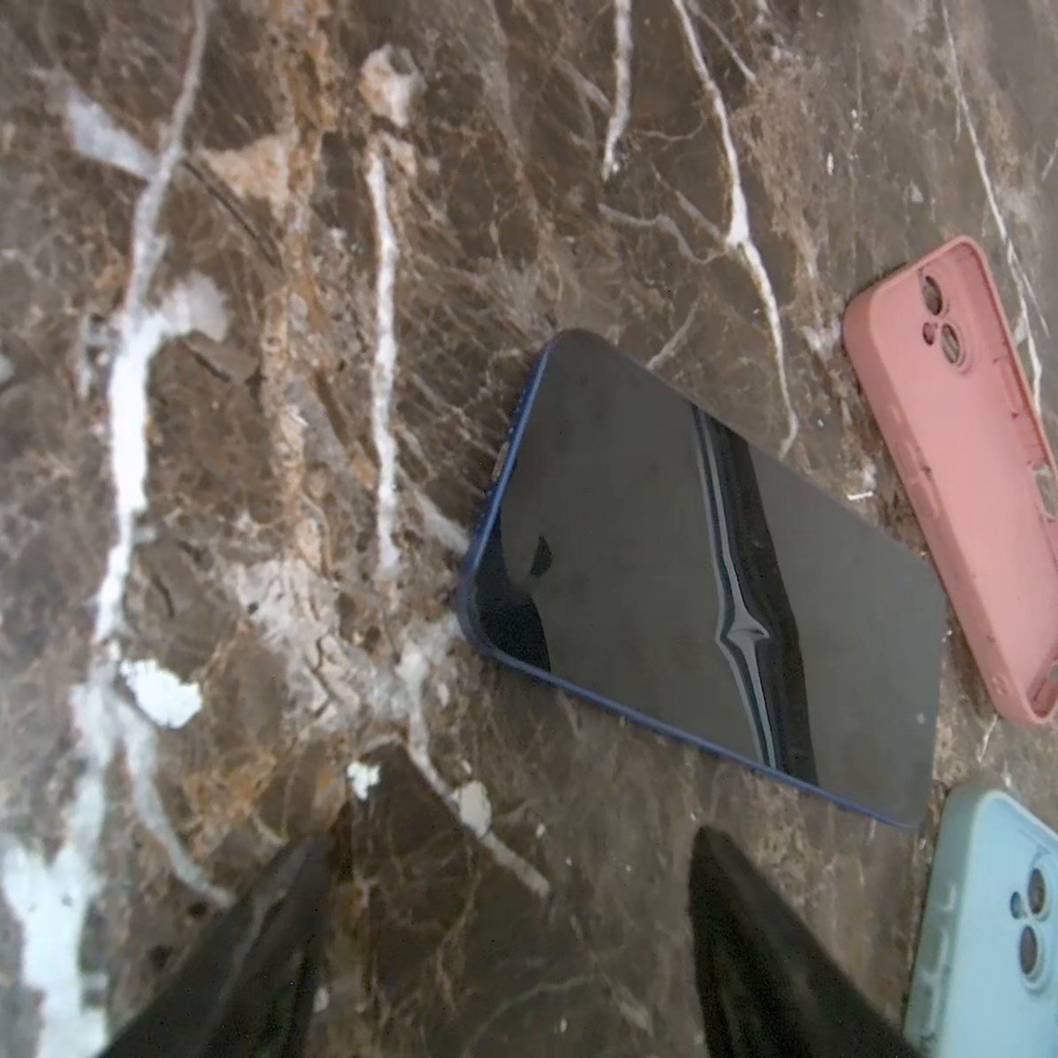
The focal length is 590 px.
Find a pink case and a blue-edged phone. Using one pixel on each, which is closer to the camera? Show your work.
Pink case: at (946, 394), depth ≈ 20.6 cm
Blue-edged phone: at (670, 578), depth ≈ 13.8 cm
Compare the depths: 13.8 < 20.6
Answer: blue-edged phone
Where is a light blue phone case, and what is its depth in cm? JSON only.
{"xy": [994, 1001], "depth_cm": 18.1}
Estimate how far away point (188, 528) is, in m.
0.098
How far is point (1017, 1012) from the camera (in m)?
0.185
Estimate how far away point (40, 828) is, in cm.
8.5
